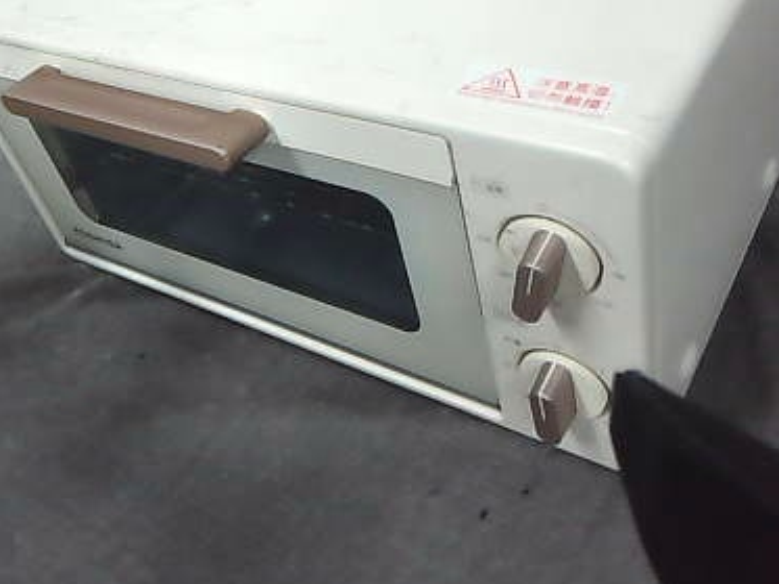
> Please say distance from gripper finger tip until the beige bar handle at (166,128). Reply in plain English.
Right now, the beige bar handle at (166,128) is 26.0 cm from the gripper tips.
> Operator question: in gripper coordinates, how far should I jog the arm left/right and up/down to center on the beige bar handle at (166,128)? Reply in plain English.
The alignment correction needed for the beige bar handle at (166,128) in the gripper's frame is 4.5 cm to the left and 4.5 cm down.
